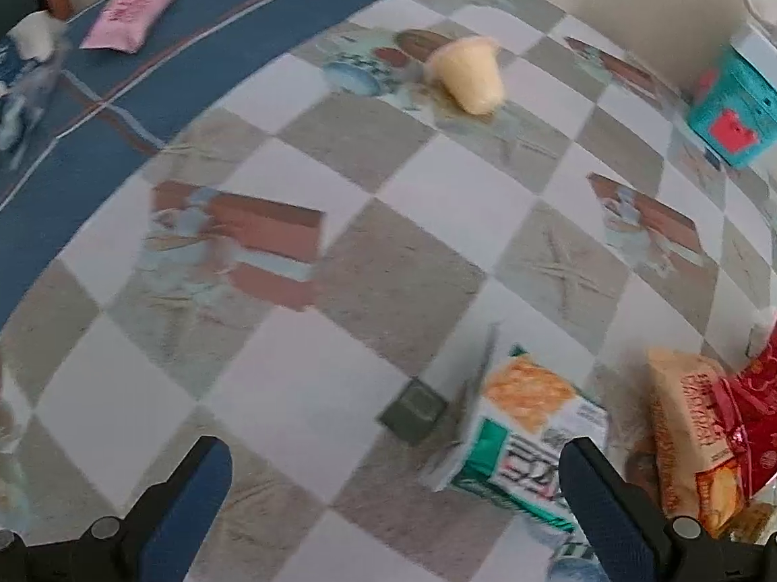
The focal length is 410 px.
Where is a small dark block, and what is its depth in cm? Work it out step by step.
Location: (416, 410)
Opposite edges: (395, 436), (433, 389)
Size in the image = √((433 - 395)² + (436 - 389)²) = 60 px
Actual size ≈ 2.4 cm
Distance from the camera = focal length · actual size / size in the image = 410 · 2.4 / 60 = 16.4 cm
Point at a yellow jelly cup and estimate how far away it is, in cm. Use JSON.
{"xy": [469, 73], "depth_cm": 19.6}
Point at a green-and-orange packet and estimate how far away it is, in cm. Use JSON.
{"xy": [519, 436], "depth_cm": 13.8}
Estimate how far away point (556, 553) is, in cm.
15.2
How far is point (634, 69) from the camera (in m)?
0.28
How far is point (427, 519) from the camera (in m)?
0.15
